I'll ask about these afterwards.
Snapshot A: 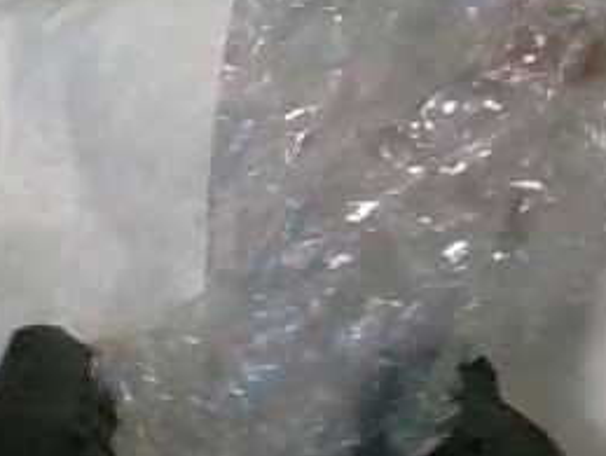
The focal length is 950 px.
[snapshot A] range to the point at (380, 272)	8.9 centimeters
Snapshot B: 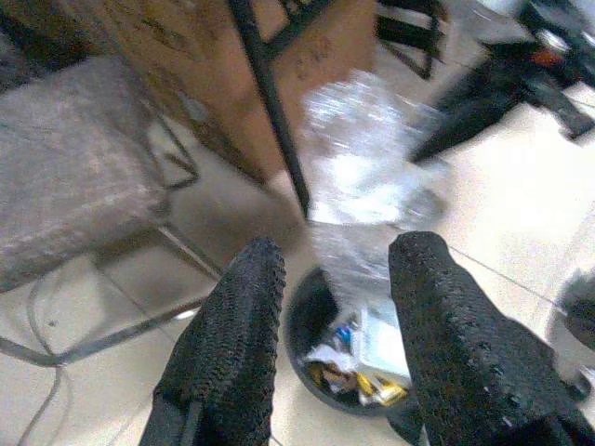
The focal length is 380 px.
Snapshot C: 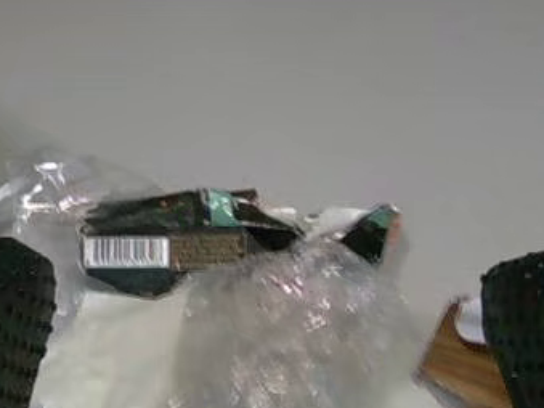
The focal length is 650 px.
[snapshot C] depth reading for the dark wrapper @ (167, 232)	21.3 centimeters
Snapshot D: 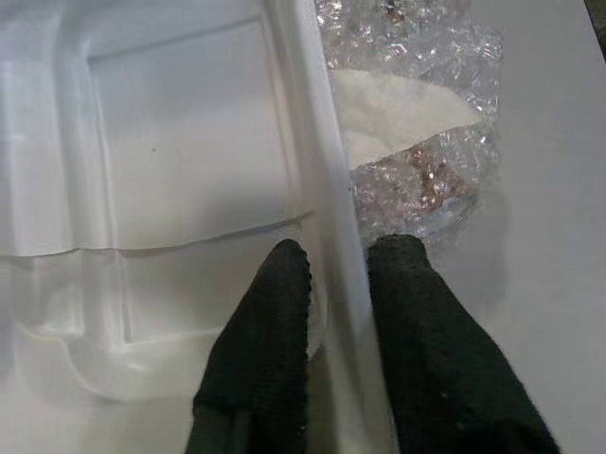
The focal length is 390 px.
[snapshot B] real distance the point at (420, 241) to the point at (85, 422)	92.4 centimeters
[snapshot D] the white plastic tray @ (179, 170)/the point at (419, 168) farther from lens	the white plastic tray @ (179, 170)
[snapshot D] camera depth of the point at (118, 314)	12.3 centimeters
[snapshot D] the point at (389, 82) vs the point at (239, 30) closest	the point at (389, 82)
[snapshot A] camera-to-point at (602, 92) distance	10.0 centimeters
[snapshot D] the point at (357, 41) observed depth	11.3 centimeters
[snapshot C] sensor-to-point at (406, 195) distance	28.6 centimeters
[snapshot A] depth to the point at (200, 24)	11.2 centimeters
